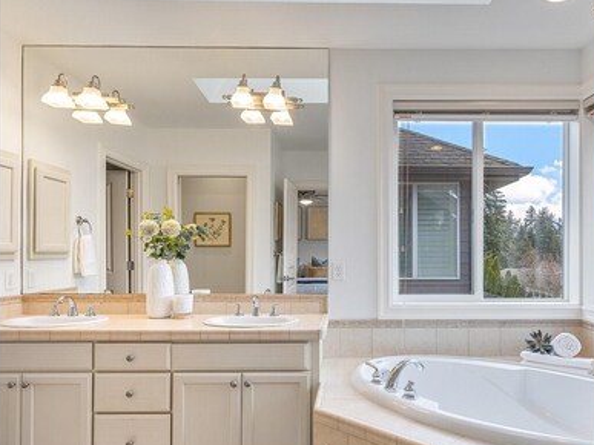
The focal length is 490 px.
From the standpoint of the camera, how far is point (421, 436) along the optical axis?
5.28ft

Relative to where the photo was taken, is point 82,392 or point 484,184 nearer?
point 82,392

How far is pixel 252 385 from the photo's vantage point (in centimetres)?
236

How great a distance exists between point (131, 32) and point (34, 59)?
668 mm

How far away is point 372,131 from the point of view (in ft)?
9.38

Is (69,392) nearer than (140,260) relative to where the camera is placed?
Yes

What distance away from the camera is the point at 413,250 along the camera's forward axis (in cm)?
292

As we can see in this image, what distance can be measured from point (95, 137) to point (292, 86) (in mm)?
1225

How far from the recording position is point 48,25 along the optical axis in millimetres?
2804

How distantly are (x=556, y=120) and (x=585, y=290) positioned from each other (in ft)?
3.39

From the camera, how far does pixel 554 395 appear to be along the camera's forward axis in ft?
7.63

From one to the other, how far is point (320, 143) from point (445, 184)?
2.66ft

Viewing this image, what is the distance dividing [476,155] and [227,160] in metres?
1.52

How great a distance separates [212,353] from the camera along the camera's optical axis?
2395mm

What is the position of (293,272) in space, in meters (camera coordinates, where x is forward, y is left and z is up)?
(2.94, 0.01, -0.31)

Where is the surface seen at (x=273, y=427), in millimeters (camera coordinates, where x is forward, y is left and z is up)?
(2336, 108, -1005)

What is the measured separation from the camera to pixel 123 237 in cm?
304

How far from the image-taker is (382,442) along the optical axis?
1663mm

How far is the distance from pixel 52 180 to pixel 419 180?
2.20m

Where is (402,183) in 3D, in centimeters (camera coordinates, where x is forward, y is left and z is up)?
(293, -65, 24)

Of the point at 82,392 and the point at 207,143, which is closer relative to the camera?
the point at 82,392
